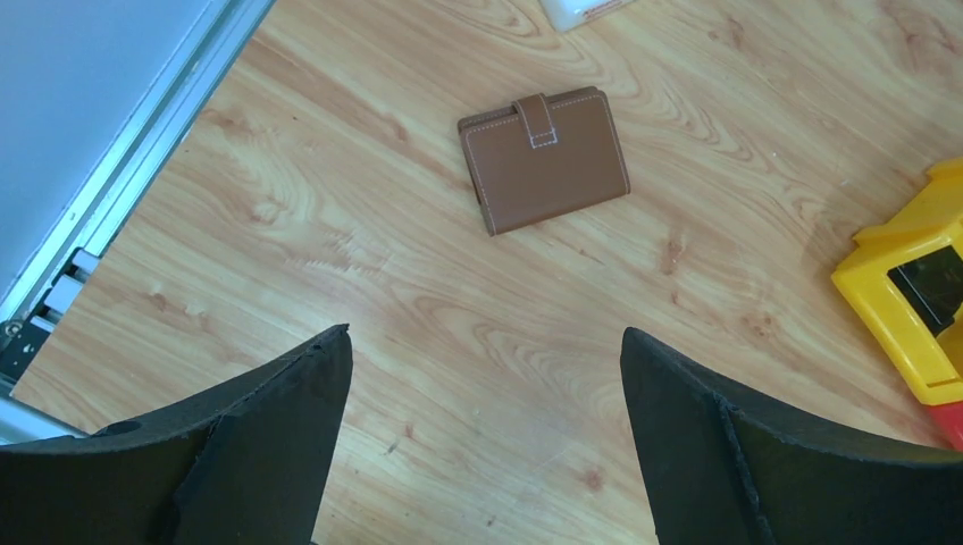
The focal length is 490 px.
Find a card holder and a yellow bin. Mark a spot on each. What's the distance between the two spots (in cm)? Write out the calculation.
Card holder: pixel (543, 159), depth: about 32.6 cm
Yellow bin: pixel (909, 244), depth: about 31.7 cm
Difference across the image: about 24.5 cm
Depth difference = 32.6 - 31.7 = 0.9 cm
Distance = sqrt(difference across the image^2 + depth difference^2) = sqrt(24.5^2 + 0.9^2) = 24.5 cm
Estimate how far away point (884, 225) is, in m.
0.363
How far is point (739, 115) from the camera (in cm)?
37.2
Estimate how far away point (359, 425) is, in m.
0.316
